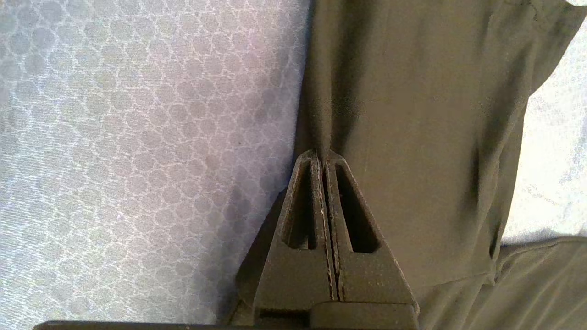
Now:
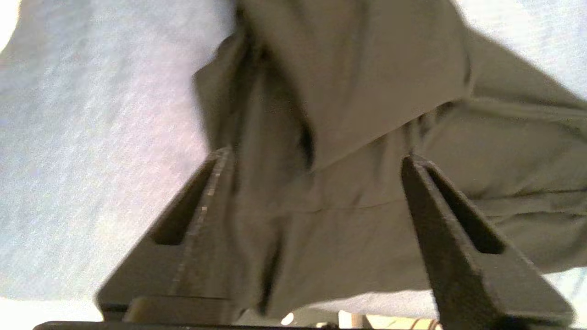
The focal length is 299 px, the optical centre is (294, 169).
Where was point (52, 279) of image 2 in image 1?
out of view
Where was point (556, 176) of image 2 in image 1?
out of view
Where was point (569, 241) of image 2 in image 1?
out of view
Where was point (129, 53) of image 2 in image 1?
out of view
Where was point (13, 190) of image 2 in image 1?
out of view
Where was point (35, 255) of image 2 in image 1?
out of view
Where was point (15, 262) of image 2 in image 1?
out of view
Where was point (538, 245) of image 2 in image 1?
out of view
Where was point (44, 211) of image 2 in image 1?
out of view
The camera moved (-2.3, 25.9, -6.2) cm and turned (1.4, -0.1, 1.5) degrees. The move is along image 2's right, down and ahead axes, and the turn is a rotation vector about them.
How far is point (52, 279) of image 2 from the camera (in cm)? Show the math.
Same point in image 1: out of view, so can't triangulate
Estimated depth: about 18.6 cm
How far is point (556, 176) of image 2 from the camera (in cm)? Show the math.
Same point in image 1: out of view, so can't triangulate
Estimated depth: about 34.9 cm
